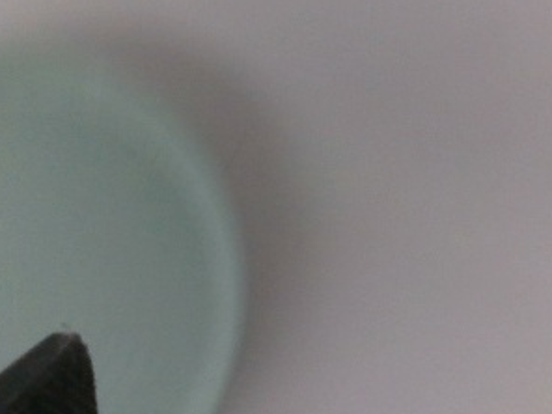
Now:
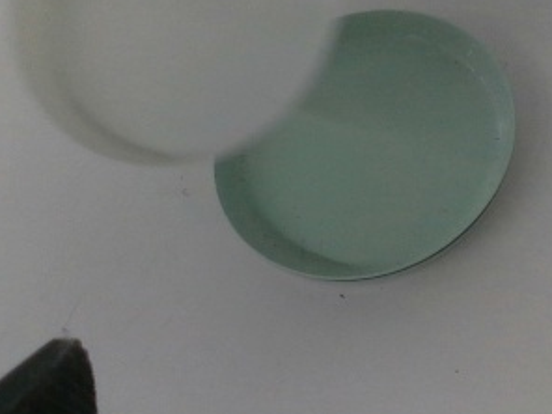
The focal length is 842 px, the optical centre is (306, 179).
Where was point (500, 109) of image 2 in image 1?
[177, 251]
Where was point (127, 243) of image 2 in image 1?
out of view
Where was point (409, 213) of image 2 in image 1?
out of view
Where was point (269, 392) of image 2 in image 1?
out of view
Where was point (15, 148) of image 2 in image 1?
out of view
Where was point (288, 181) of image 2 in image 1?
out of view
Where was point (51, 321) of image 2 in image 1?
out of view
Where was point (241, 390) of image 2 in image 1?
out of view
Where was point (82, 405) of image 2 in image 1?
on the gripper
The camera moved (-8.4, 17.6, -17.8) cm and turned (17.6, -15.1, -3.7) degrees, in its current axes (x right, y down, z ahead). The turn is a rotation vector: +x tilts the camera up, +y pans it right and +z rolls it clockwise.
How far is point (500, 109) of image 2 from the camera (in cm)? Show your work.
Match in image 1: (177, 251)
Lens distortion: small
With the camera's turn undone = (177, 251) rotated by (-17.6, 15.1, 3.7) degrees = (387, 526)
Shift in y = 526 − 109 = 417 px
Pixels from centre = 526 − 179 = 347 px
Depth = (focal length × move down − pixels from centre × move ahead) / shift = (842 × 17.6 − 347 × (-17.8)) / 417 = (14819.2 − (-6176.6)) / 417 = 20995.8 / 417 = 50.3 cm
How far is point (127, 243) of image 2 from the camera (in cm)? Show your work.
Match in image 1: out of view, so can't triangulate
Depth ≈ 55.0 cm
